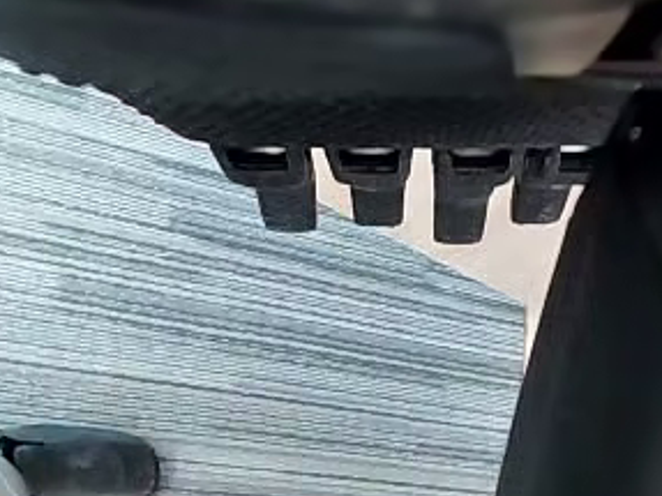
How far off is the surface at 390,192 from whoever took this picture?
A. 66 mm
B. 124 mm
B
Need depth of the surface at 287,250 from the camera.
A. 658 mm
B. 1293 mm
A
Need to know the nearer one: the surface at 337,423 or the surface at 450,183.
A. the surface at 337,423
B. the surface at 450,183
B
